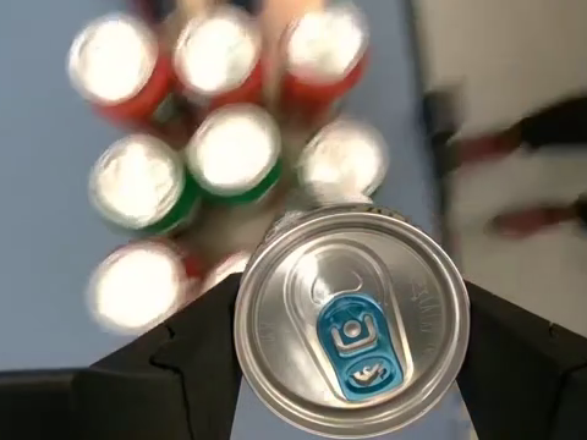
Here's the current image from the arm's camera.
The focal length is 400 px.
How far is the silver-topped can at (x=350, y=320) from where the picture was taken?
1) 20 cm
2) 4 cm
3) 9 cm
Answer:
3
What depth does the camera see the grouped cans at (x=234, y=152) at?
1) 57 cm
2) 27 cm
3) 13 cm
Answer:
2
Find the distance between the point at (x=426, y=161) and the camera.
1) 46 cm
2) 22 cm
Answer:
1
